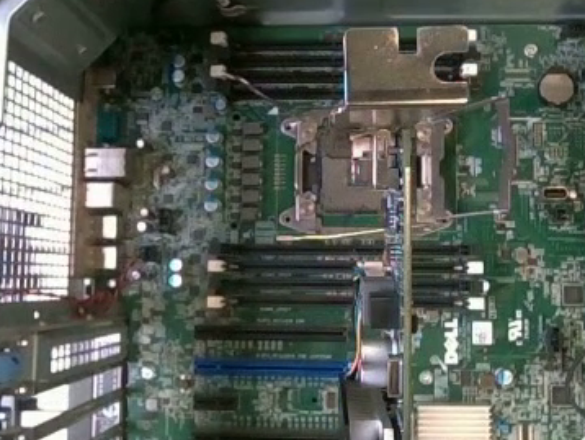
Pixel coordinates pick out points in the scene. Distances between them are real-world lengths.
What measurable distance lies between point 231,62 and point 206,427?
0.713 ft

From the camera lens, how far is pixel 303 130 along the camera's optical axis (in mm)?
385

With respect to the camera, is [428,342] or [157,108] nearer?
[428,342]

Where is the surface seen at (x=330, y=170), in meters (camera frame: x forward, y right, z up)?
(0.382, 0.023, 0.029)

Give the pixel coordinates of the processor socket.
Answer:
(342, 169)

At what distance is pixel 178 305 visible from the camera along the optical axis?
0.388m

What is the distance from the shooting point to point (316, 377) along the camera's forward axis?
37.4cm

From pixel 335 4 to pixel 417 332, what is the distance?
196 mm

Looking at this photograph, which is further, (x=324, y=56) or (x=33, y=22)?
(x=324, y=56)

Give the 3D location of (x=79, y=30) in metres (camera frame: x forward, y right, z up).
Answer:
(0.323, -0.105, 0.093)

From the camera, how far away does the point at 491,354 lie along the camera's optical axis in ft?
1.187

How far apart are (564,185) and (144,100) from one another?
257 millimetres

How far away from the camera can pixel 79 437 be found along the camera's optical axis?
32.4 cm

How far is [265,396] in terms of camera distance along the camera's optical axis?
1.233ft

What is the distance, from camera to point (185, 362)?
0.384 m

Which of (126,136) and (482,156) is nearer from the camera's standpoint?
(482,156)

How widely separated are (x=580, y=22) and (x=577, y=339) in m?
0.185

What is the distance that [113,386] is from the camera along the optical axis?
1.213ft
